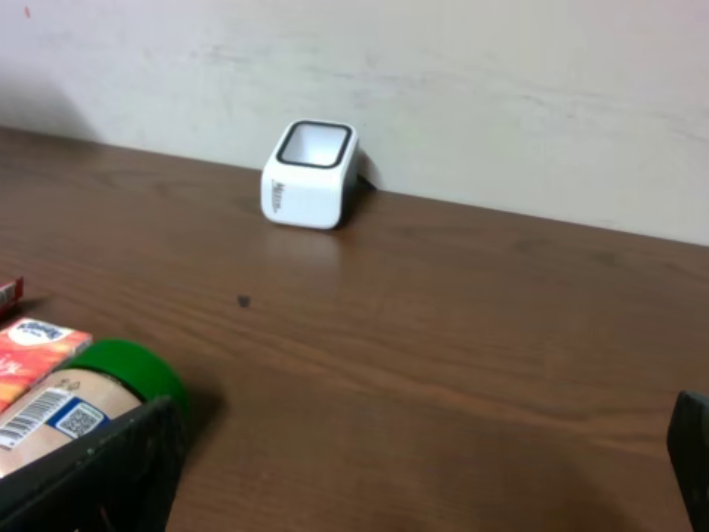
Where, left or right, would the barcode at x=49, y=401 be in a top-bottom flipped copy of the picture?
left
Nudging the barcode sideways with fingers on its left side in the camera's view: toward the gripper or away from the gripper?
toward the gripper
